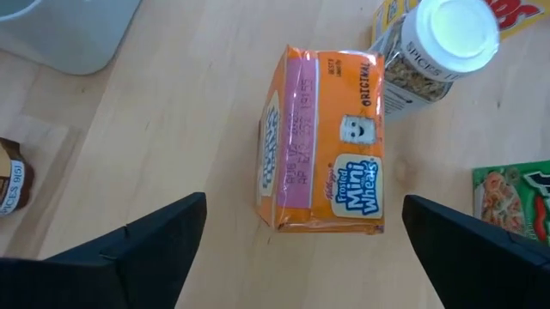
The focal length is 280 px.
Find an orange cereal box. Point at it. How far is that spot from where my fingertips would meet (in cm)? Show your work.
Where the fingertips would meet: at (303, 205), depth ≈ 11.0 cm
Orange cereal box: at (320, 192), depth ≈ 9.6 cm
Ahead = object depth - fingertip depth = 9.6 - 11.0 = -1.4 cm
Right of the fingertips ≈ 0.4 cm
Down from the fingertips ≈ -0.7 cm
Straight-line distance = √(ahead² + right² + down²) = √((-1.4)² + 0.4² + (-0.7)²) = 1.6 cm
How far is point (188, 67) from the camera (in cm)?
22.0
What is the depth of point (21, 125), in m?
0.20
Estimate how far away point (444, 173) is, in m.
0.24
